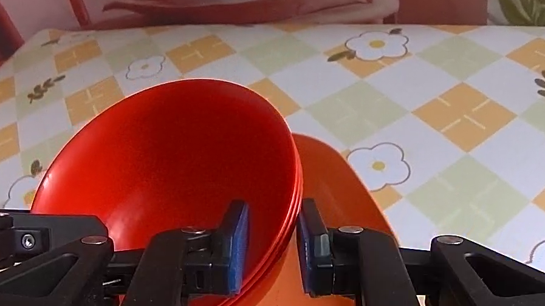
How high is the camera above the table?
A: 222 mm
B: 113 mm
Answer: A
